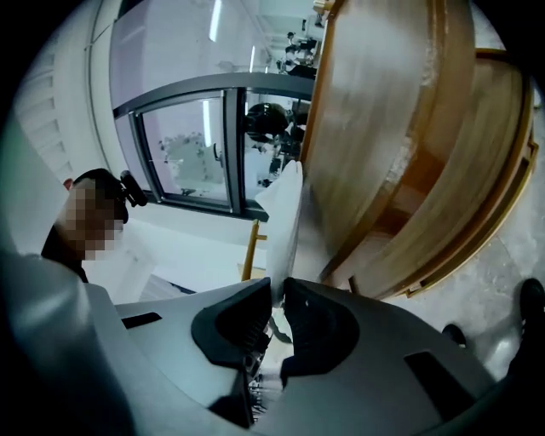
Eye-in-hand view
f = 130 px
distance from pixel x=184, y=229 to pixel x=187, y=134 in centimeters? Roughly is fine. Just the number.
Answer:
70
For pixel x=218, y=214 and pixel x=187, y=134, which is farther from the camera?
Answer:
pixel x=218, y=214
What's the camera depth reading for pixel x=163, y=184 in centimeters? Roughly is fine. Just the number.
Answer:
95
Of the two, pixel x=184, y=229 and pixel x=220, y=133, which is closest to the camera?
Answer:
pixel x=220, y=133
Roughly how far is pixel x=218, y=214 from pixel x=220, y=133 in the actual scene in centimeters? Roughly is fine. Just the number.
Answer:
64
Pixel x=174, y=163 — depth in centimeters? Roughly is fine. Just the number.
Answer:
81
